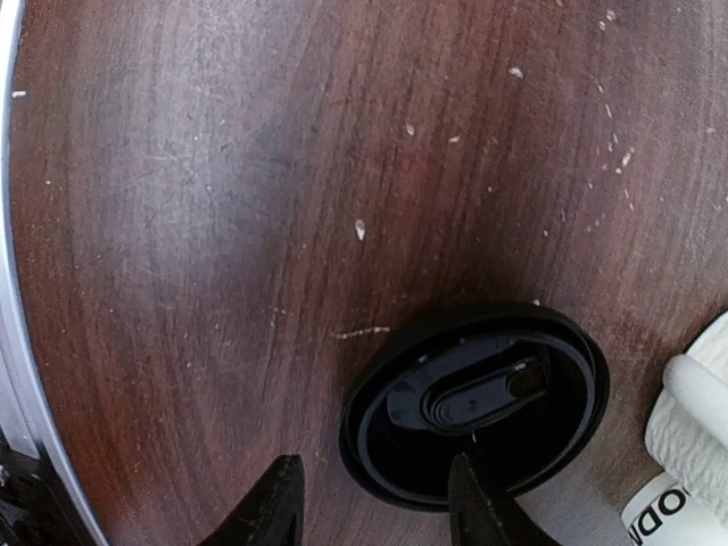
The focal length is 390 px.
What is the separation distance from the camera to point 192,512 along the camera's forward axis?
0.475 feet

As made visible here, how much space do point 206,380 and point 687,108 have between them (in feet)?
0.658

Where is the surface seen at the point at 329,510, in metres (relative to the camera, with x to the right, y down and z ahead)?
(-0.018, 0.107, 0.149)

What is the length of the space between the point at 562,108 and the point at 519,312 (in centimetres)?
6.2

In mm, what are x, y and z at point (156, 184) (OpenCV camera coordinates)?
(-60, -24, 95)

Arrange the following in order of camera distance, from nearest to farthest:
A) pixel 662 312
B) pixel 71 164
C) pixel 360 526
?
1. pixel 71 164
2. pixel 662 312
3. pixel 360 526

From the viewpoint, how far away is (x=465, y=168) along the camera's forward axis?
10.3 centimetres

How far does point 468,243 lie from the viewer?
0.365 feet

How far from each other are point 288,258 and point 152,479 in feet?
0.406

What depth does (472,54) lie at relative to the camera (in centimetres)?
9.2

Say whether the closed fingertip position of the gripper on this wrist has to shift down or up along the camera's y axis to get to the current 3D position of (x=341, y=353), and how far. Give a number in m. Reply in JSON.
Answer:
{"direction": "up", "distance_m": 0.028}

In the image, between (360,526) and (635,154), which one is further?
(360,526)

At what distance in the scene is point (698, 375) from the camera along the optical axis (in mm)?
103

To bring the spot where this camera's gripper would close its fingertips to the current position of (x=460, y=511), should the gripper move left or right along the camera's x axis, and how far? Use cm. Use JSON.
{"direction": "right", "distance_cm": 2.2}

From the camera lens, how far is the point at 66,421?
121 millimetres

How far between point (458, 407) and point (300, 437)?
58 millimetres

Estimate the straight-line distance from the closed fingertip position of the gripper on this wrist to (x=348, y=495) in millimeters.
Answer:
70

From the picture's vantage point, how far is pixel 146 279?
104 millimetres

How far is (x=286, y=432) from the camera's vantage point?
13.0 centimetres

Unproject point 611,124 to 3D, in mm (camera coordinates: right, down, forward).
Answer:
(78, -47, 102)

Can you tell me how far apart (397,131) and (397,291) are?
4.6cm

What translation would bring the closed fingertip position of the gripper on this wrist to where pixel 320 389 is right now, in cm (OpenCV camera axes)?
(-1.8, -1.5, 3.2)

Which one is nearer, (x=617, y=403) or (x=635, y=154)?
(x=635, y=154)

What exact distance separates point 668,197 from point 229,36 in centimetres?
15.5

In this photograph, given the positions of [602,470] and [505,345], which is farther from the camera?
[602,470]

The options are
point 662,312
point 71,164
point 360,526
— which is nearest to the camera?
point 71,164

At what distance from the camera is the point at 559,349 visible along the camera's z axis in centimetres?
9.9
